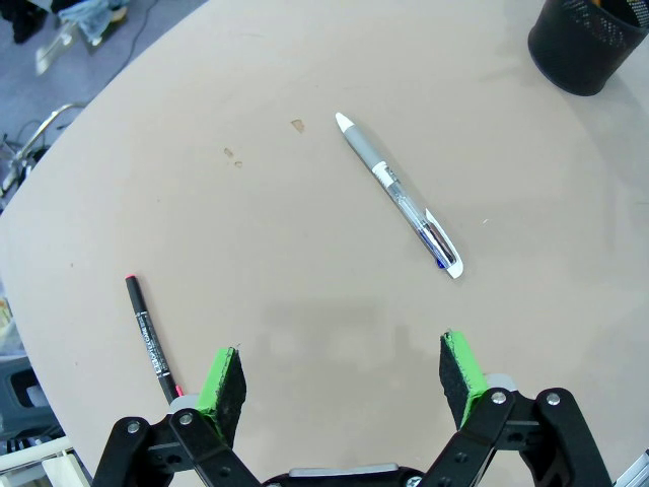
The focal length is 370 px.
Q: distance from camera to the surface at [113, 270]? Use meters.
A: Approximately 0.282 meters
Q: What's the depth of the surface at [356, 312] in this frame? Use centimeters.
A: Approximately 24.6 centimeters
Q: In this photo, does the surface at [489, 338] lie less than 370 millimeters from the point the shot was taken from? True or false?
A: True
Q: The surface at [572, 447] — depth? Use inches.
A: Approximately 2.6 inches
